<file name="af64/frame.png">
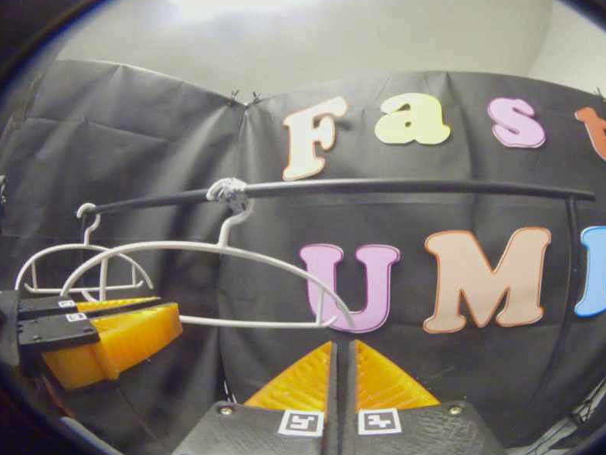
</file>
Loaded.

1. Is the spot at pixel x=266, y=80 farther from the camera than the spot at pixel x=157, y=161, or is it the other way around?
the spot at pixel x=266, y=80
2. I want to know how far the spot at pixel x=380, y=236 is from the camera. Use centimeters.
63.5 cm
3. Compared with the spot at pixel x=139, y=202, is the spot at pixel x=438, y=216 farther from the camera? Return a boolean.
true
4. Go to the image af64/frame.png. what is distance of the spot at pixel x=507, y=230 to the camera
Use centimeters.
45.4 cm
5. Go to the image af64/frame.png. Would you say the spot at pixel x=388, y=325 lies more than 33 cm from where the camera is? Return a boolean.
true
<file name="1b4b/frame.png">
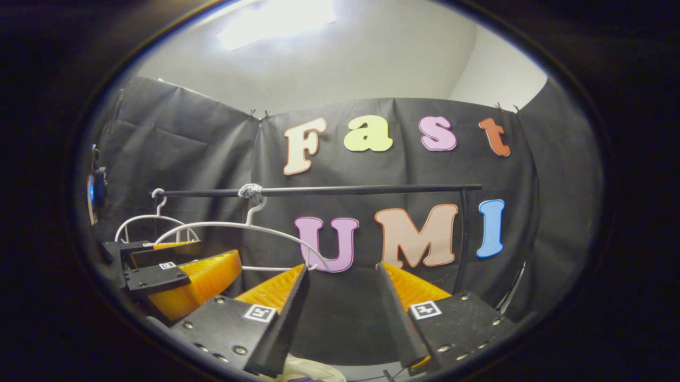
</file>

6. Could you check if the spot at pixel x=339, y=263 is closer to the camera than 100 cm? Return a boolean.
true
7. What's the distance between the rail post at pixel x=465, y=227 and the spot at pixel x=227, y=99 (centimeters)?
165.9 cm
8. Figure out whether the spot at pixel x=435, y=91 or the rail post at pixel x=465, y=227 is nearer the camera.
the rail post at pixel x=465, y=227
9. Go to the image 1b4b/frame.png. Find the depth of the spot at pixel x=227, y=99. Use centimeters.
92.3 cm
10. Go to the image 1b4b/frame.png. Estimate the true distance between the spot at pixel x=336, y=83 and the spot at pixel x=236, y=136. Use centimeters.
83.2 cm
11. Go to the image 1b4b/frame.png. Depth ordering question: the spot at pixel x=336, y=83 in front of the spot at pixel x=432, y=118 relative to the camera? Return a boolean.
false
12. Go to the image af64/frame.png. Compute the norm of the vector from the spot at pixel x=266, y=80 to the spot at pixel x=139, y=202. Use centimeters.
119.1 cm
